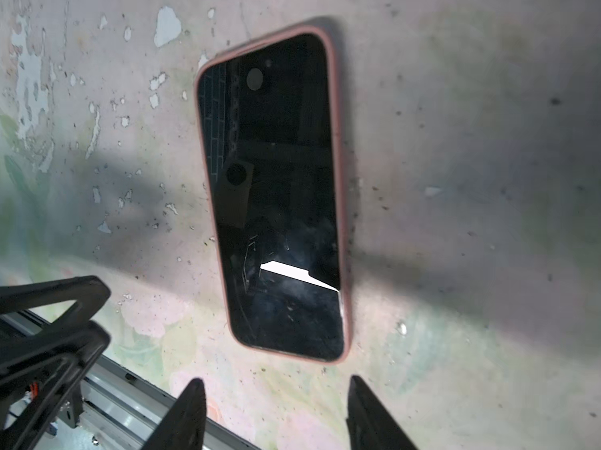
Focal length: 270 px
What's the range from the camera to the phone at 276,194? That's 13.6 centimetres.
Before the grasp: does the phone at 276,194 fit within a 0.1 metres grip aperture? Yes
